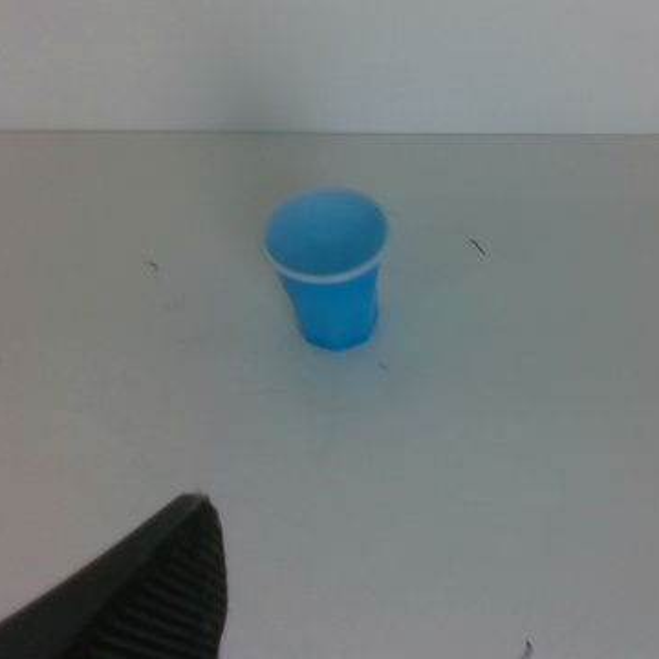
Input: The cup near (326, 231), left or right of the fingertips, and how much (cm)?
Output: 6.7 cm left
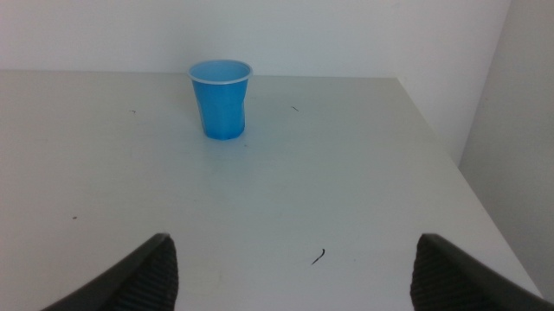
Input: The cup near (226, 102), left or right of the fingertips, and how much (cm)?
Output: 6.2 cm left
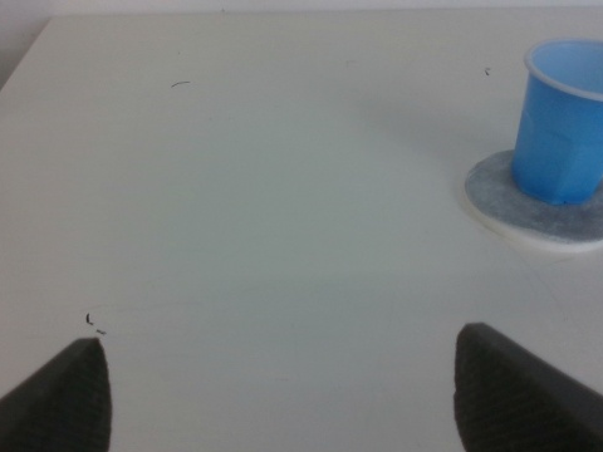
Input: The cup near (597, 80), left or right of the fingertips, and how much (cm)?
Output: 17.6 cm right
